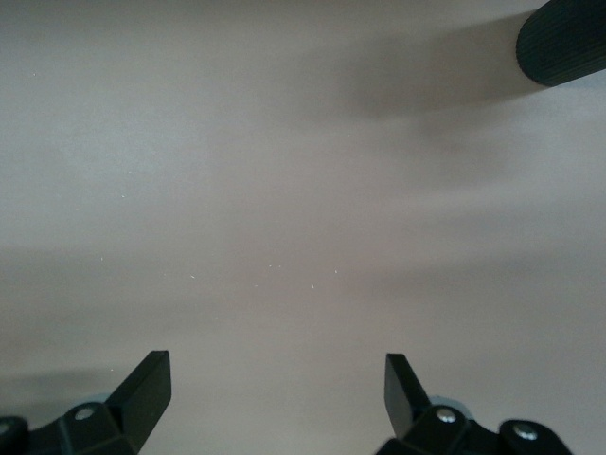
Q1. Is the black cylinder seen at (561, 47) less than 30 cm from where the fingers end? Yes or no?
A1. No

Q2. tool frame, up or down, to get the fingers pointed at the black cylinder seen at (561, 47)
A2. Up

